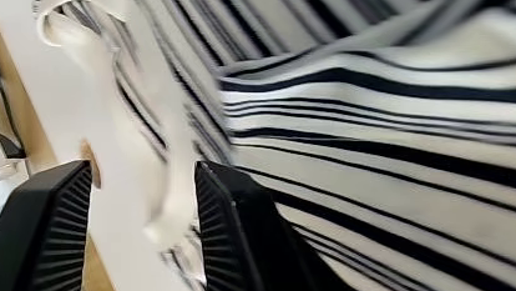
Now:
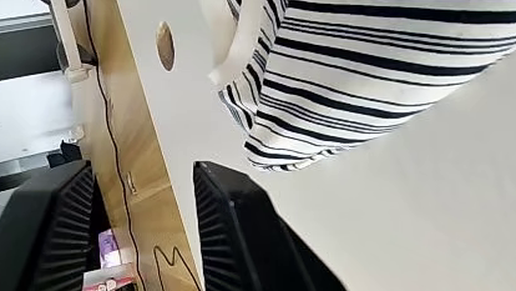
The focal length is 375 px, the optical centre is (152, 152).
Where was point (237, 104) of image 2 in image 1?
[188, 275]
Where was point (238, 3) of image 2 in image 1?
[163, 148]
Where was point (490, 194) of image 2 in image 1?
out of view
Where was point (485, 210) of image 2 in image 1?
out of view
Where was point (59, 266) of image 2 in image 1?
on the gripper
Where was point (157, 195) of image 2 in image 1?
out of view
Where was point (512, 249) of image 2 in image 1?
out of view
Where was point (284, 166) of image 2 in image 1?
out of view
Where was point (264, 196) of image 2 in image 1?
on the gripper
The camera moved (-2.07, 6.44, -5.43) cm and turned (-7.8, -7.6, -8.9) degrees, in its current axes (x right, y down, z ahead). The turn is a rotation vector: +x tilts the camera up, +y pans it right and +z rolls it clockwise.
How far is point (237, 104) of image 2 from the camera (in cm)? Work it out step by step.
In image 1: (188, 275)
Lens distortion: small
Corrected for the turn = (188, 275) rotated by (7.8, 7.6, 8.9) degrees = (221, 230)
Disparity in y = 230 - 104 = 126 px
Pixels from centre = 230 - 152 = 78 px
Depth = (focal length * move down - pixels from centre * move ahead) / disparity = (375 * 6.44 - 78 * (-5.43)) / 126 = (2415 - (-423.54)) / 126 = 2838.54 / 126 = 22.5 cm
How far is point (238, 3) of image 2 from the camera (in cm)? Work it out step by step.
In image 1: (163, 148)
Lens distortion: small
Corrected for the turn = (163, 148) rotated by (7.8, 7.6, 8.9) degrees = (218, 102)
Disparity in y = 102 - 3 = 99 px
Pixels from centre = 102 - 152 = -50 px
Depth = (focal length * move down - pixels from centre * move ahead) / disparity = (375 * 6.44 - (-50) * (-5.43)) / 99 = (2415 - 271.5) / 99 = 2143.5 / 99 = 21.7 cm
